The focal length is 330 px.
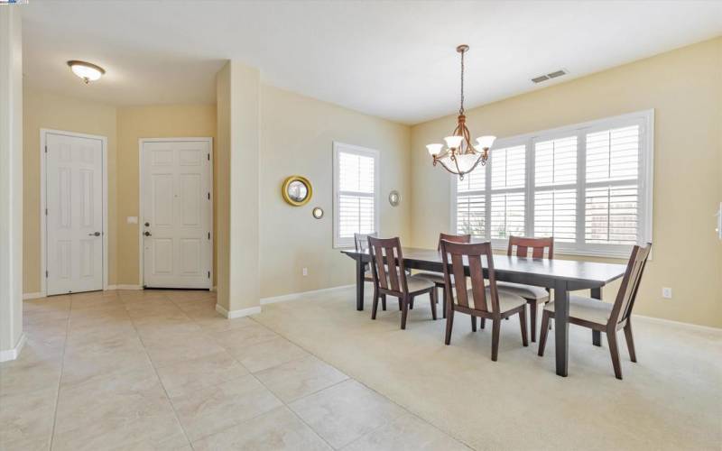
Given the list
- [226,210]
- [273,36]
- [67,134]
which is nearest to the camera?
[273,36]

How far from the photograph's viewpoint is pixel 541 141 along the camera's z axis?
4316mm

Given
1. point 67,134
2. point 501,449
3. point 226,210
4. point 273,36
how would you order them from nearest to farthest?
point 501,449
point 273,36
point 226,210
point 67,134

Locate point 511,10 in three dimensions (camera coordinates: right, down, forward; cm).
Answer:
(124, -178, 271)

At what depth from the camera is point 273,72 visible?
3928mm

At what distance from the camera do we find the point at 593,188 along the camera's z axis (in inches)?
152

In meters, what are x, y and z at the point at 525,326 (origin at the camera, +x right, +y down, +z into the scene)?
(1.41, 0.86, 2.81)

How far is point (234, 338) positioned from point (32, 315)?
2.59 meters

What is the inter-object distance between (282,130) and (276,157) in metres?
0.39

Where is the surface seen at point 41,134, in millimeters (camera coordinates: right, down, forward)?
(-4339, -1234, 4457)

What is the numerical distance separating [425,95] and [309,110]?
1662 mm

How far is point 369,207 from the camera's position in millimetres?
5484

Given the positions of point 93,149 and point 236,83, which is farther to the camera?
point 93,149

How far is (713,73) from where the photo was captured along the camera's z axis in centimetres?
314

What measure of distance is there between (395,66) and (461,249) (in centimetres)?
231

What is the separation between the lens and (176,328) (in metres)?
3.27

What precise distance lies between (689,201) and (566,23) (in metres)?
2.17

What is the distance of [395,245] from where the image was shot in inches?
127

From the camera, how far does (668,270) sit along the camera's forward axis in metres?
3.40

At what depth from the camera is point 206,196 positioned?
16.7 feet

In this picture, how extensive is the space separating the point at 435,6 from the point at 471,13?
33 centimetres

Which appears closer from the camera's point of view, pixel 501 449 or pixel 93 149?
pixel 501 449

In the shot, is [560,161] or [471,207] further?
[471,207]
